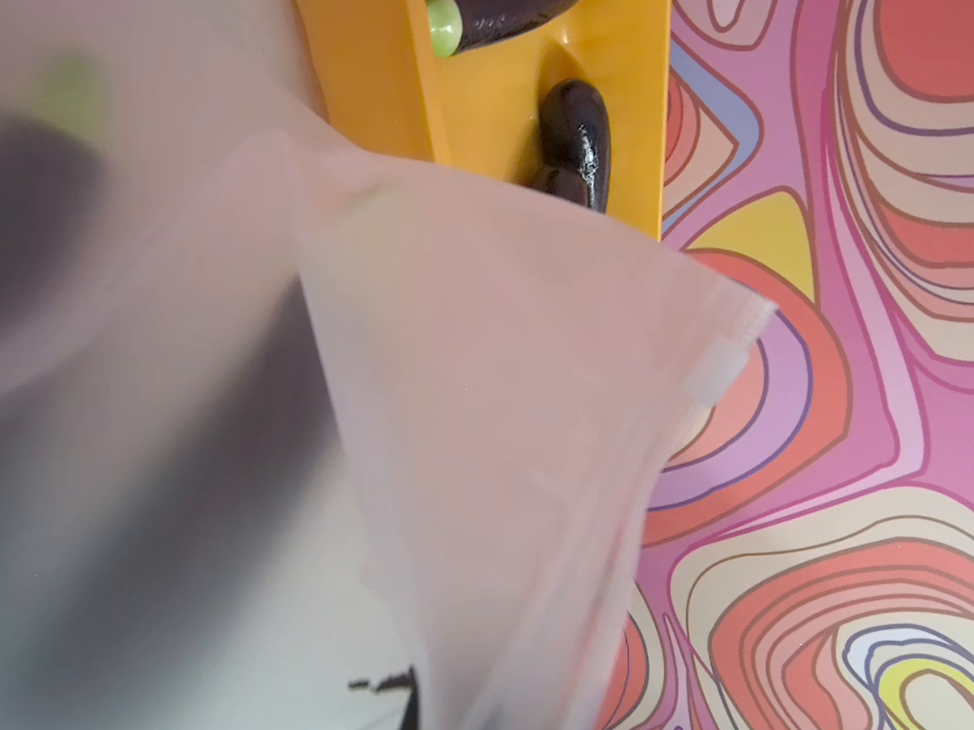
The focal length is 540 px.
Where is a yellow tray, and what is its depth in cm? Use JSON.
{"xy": [379, 81], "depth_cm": 19.1}
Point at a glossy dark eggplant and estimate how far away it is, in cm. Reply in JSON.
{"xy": [573, 115], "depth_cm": 34.2}
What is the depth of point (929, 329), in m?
0.435
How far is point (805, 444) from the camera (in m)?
0.502
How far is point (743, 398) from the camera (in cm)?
52.5
